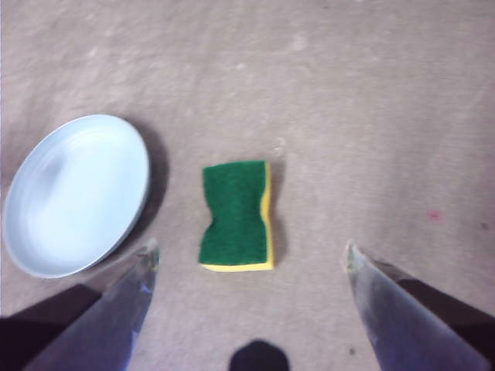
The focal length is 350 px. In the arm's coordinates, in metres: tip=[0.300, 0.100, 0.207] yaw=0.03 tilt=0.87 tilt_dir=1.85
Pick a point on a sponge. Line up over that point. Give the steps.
Sponge: at (236, 215)
Where the gripper would land: (315, 312)
Error right in the picture ≈ -0.063 m
Error up in the picture ≈ 0.082 m
Picture right, in the arm's axes = (cos(yaw), sin(yaw)) = (cos(0.03), sin(0.03)) = (1.000, 0.030)
Picture up, in the arm's axes = (-sin(yaw), cos(yaw)) = (-0.030, 1.000)
Move = error right · picture right + error up · picture up = -0.063 · (1.000, 0.030) + 0.082 · (-0.030, 1.000) = (-0.065, 0.080) m
New position = tip + move = (0.300, 0.100) + (-0.065, 0.080) = (0.235, 0.180) m
Length of the move = √((-0.065)² + 0.080²) = 0.103 m
Already lined up (within 0.02 m)? 0.103 ≥ 0.02, so no
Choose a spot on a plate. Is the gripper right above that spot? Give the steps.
Plate: at (76, 193)
Where the gripper would land: (315, 312)
Error right in the picture ≈ -0.279 m
Error up in the picture ≈ 0.142 m
Picture right, in the arm's axes = (cos(yaw), sin(yaw)) = (cos(0.03), sin(0.03)) = (1.000, 0.030)
Picture up, in the arm's axes = (-sin(yaw), cos(yaw)) = (-0.030, 1.000)
Move = error right · picture right + error up · picture up = -0.279 · (1.000, 0.030) + 0.142 · (-0.030, 1.000) = (-0.283, 0.134) m
New position = tip + move = (0.300, 0.100) + (-0.283, 0.134) = (0.017, 0.234) m
Length of the move = √((-0.283)² + 0.134²) = 0.313 m
Lined up (within 0.02 m)? 0.313 ≥ 0.02, so no
